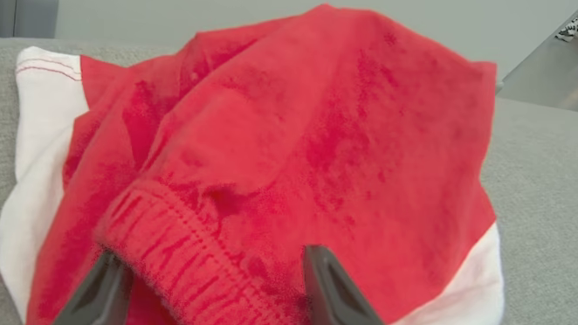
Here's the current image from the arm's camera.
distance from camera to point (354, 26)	154 millimetres
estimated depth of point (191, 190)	96 millimetres
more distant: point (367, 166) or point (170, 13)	point (170, 13)
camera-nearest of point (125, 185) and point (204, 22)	point (125, 185)
